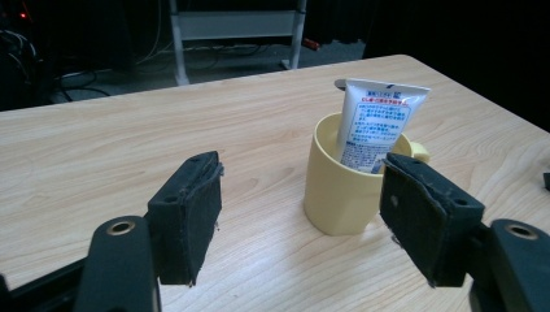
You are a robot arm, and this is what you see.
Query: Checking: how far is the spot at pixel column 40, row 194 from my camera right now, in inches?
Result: The spot at pixel column 40, row 194 sits about 11.3in away.
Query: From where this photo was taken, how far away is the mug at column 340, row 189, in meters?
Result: About 0.236m from the camera.
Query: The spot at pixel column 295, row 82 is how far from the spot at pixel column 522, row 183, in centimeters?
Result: They're about 36.9cm apart.
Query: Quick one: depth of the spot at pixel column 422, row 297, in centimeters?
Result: The camera is 25.2cm from the spot at pixel column 422, row 297.
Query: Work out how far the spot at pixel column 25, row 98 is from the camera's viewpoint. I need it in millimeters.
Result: Approximately 1197mm.
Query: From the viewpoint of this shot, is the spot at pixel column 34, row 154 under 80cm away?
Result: yes
